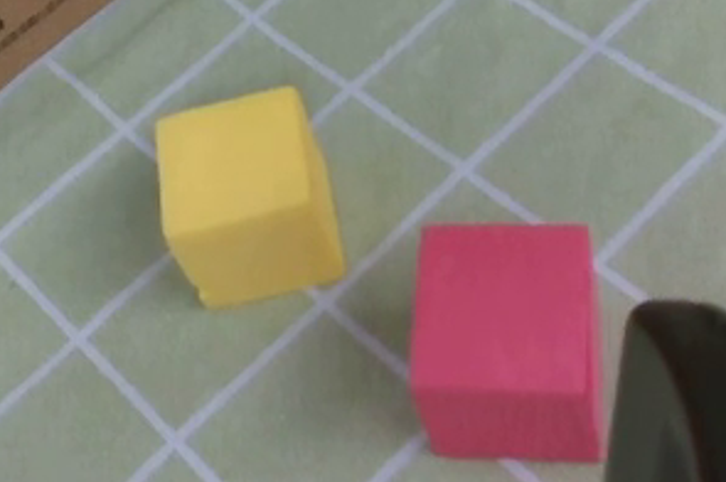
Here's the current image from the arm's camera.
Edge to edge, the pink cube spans 3.6 cm.
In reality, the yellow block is 4.1 cm wide.
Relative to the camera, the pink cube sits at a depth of 29.3 cm.
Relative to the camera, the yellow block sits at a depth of 33.6 cm.
